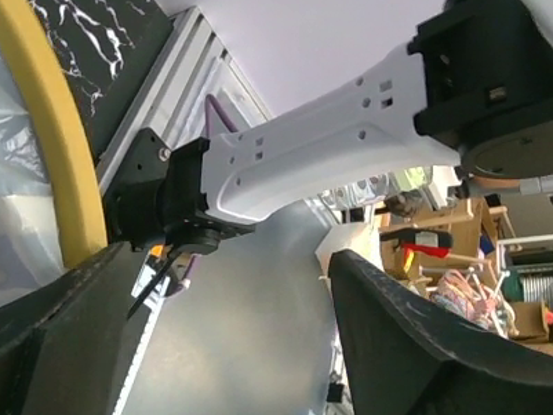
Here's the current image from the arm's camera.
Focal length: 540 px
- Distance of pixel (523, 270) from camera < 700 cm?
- Yep
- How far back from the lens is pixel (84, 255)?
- 13.6 cm, roughly.
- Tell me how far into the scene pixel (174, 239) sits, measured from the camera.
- Roughly 44.9 cm.
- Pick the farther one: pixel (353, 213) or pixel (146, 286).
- pixel (353, 213)
